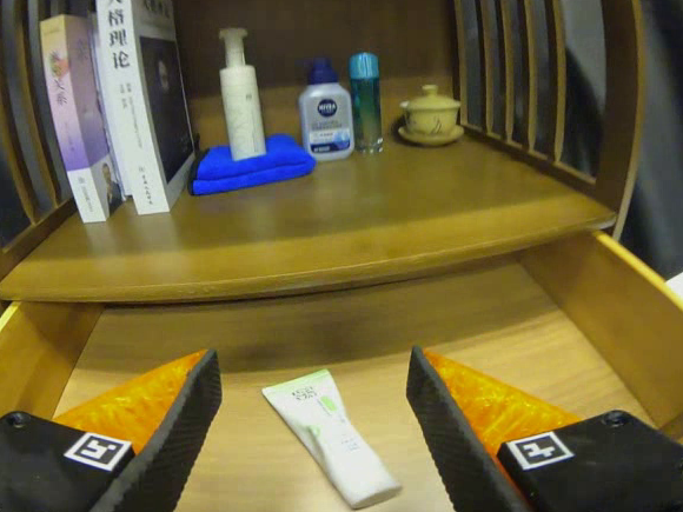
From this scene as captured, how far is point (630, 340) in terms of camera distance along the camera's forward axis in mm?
237

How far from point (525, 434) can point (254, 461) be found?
21.7 centimetres

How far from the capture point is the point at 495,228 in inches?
11.04

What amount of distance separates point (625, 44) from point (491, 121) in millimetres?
279

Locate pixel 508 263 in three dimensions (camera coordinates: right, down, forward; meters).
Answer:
(0.184, 0.014, 0.400)

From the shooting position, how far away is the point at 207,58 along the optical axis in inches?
17.21

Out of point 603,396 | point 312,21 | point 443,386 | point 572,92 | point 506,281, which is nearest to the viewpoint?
point 443,386

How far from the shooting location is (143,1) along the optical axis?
0.254m

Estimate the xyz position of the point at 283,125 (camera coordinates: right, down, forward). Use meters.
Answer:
(-0.083, -0.213, 0.517)

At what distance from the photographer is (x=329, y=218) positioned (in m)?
0.319

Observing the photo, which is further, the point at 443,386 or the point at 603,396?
the point at 603,396

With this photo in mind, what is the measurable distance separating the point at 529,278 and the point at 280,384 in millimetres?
271

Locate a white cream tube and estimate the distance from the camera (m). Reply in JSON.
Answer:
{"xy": [331, 437], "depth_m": 0.245}

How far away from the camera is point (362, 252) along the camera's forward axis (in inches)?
10.50

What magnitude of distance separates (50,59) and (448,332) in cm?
46.2

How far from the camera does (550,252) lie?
0.343 metres

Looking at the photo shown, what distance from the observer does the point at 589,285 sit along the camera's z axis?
0.289 m

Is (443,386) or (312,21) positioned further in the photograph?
(312,21)
